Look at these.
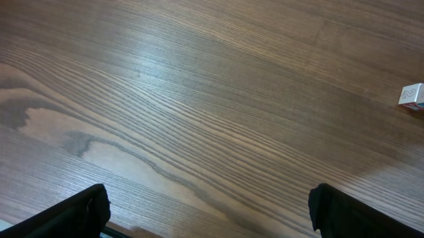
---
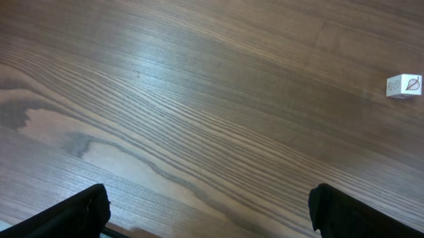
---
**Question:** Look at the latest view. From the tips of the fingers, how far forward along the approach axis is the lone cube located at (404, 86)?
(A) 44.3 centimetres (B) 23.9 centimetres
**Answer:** B

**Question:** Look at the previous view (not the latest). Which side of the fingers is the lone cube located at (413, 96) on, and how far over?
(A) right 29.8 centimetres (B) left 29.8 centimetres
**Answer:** A

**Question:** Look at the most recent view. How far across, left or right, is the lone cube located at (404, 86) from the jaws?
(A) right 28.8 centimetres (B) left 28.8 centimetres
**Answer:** A

